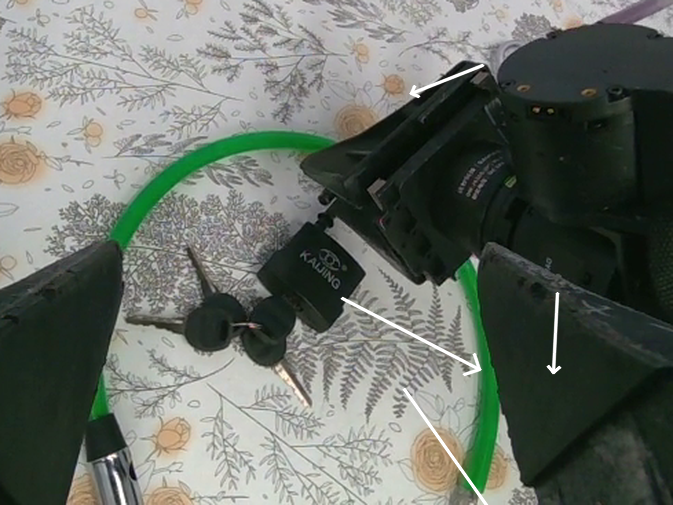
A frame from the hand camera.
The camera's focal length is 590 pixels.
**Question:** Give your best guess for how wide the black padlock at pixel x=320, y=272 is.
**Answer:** approx. 5.2 centimeters

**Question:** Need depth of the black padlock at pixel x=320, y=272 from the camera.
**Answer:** approx. 37.4 centimeters

